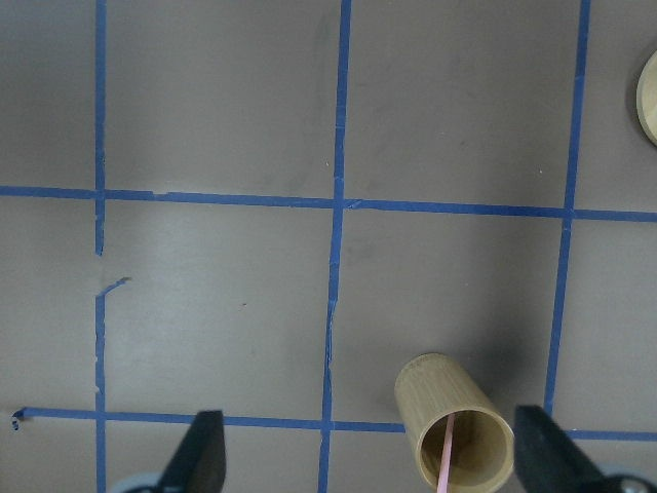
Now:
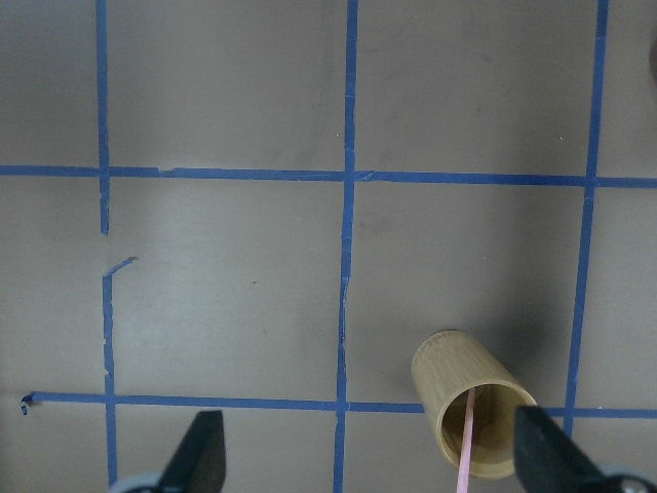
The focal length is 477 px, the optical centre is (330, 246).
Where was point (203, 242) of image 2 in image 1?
[195, 265]
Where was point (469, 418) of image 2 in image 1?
[448, 442]
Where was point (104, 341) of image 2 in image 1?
[95, 359]
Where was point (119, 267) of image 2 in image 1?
[112, 287]
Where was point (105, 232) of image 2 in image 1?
[99, 253]
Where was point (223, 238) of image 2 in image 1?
[214, 261]
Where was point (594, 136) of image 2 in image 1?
[572, 170]
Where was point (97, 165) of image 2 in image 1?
[92, 188]
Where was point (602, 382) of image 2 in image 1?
[577, 405]
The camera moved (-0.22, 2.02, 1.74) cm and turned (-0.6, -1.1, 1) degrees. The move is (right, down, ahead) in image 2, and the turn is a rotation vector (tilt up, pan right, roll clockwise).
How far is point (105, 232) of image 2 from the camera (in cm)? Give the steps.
Match in image 1: (99, 253)
Lens distortion: small
Without the rotation = (99, 253) rotated by (0.6, 1.1, -1) degrees = (110, 252)
Shift in y = 252 - 232 = 20 px
Pixels from centre = 252 - 246 = 6 px
Depth = (focal length * move down - pixels from centre * move ahead) / shift = (477 * 2.02 - 6 * 1.74) / 20 = (963.54 - 10.44) / 20 = 953.1 / 20 = 47.7 cm
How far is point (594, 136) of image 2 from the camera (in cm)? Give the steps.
Match in image 1: (572, 170)
Lens distortion: small
Without the rotation = (572, 170) rotated by (0.6, 1.1, -1) degrees = (583, 160)
Shift in y = 160 - 136 = 24 px
Pixels from centre = 160 - 246 = -86 px
Depth = (focal length * move down - pixels from centre * move ahead) / shift = (477 * 2.02 - (-86) * 1.74) / 24 = (963.54 - (-149.64)) / 24 = 1113.18 / 24 = 46.4 cm
